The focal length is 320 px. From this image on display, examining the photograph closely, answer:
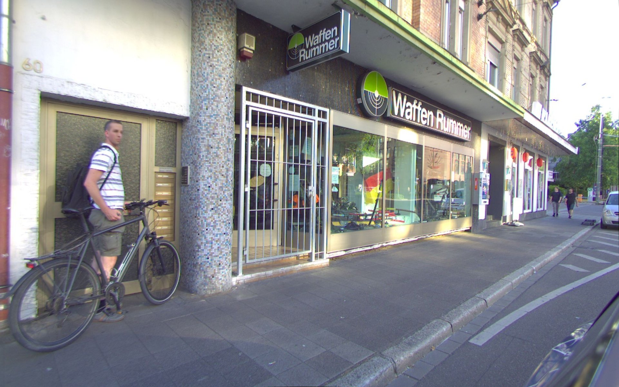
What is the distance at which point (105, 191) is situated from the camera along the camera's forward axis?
3.26m

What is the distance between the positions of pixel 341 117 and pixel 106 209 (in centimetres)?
401

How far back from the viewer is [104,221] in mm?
3183

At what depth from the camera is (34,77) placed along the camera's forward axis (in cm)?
316

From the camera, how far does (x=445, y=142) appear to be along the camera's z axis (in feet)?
29.1

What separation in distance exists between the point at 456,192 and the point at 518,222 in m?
3.92

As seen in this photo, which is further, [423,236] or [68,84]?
[423,236]

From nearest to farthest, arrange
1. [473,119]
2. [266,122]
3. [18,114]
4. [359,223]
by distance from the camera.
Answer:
[18,114]
[266,122]
[359,223]
[473,119]

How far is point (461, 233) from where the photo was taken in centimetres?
989

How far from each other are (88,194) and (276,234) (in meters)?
3.39

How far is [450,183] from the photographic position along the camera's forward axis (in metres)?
9.07

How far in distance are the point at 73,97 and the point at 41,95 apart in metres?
0.34

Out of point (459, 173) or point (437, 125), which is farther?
point (459, 173)

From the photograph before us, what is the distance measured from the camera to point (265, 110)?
477 centimetres

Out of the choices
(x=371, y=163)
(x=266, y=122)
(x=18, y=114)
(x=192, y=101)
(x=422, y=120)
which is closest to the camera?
(x=18, y=114)

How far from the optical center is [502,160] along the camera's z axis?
13.2 metres

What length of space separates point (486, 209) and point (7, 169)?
500 inches

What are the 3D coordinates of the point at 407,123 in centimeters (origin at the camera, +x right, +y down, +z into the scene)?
(238, -149, 746)

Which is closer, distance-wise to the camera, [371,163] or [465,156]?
[371,163]

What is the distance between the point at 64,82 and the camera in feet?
10.9

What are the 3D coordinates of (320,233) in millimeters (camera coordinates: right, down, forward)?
(271, 761, 5767)

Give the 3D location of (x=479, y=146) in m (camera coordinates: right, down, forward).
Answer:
(5.83, -1.39, 10.72)

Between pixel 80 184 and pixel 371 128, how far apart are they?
5050 mm
